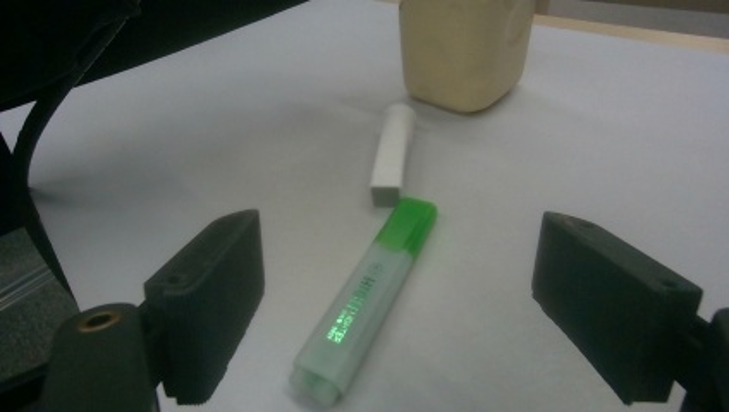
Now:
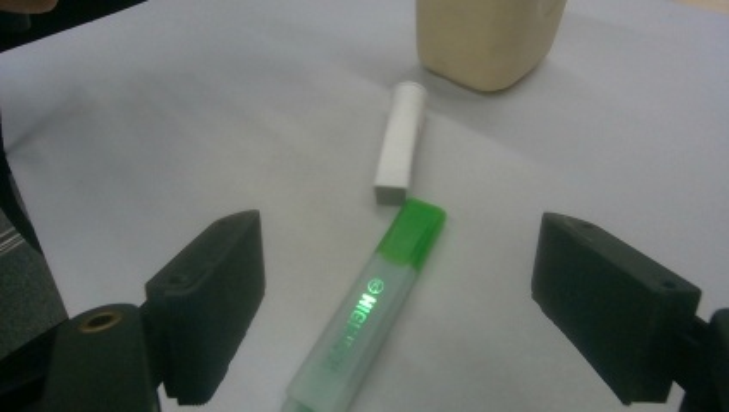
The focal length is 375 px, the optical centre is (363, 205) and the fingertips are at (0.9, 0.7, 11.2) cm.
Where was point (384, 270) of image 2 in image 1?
[382, 256]
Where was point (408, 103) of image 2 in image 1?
[398, 120]
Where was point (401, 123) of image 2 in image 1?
[393, 135]
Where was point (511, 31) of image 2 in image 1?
[483, 56]
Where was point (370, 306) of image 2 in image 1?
[370, 286]
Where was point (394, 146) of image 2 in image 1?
[387, 154]
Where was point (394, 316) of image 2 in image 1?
[393, 297]
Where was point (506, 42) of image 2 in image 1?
[480, 65]
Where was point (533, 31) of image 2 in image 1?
[503, 57]
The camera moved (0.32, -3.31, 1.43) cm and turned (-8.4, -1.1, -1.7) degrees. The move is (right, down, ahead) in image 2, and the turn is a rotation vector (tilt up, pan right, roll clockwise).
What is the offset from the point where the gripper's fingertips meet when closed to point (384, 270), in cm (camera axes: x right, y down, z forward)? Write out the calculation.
In image 1: (382, 256)
Lens distortion: small
Without the rotation = (382, 256) rotated by (8.4, 1.1, 1.7) degrees = (388, 201)
Parallax in y = 201 - 270 = -69 px
Pixels from centre = 201 - 205 = -4 px
Depth = (focal length × move down - pixels from centre × move ahead) / parallax = (375 × (-3.31) - (-4) × 1.43) / (-69) = (-1241.25 - (-5.72)) / (-69) = -1235.53 / (-69) = 17.9 cm
Right of the camera = (x - centre x) × depth / focal length = (384 - 363) × 17.9 / 375 = 1.0 cm
Down from the camera = (y - centre y) × depth / focal length = (270 - 205) × 17.9 / 375 = 3.1 cm
Offset = (right, down, depth) - fingertips = (1.0, 3.1, 17.9) - (0.9, 0.7, 11.2) = (0.1, 2.4, 6.7) cm
Between the fingers? no
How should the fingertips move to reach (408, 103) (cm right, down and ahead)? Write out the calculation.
In image 1: (398, 120)
Lens distortion: small
Without the rotation = (398, 120) rotated by (8.4, 1.1, 1.7) degrees = (411, 61)
Parallax in y = 61 - 103 = -42 px
Pixels from centre = 61 - 205 = -144 px
Depth = (focal length × move down - pixels from centre × move ahead) / parallax = (375 × (-3.31) - (-144) × 1.43) / (-42) = (-1241.25 - (-205.92)) / (-42) = -1035.33 / (-42) = 24.7 cm
Right of the camera = (x - centre x) × depth / focal length = (408 - 363) × 24.7 / 375 = 3.0 cm
Down from the camera = (y - centre y) × depth / focal length = (103 - 205) × 24.7 / 375 = -6.7 cm
Offset = (right, down, depth) - fingertips = (3.0, -6.7, 24.7) - (0.9, 0.7, 11.2) = (2.1, -7.4, 13.5) cm
Between the fingers? no
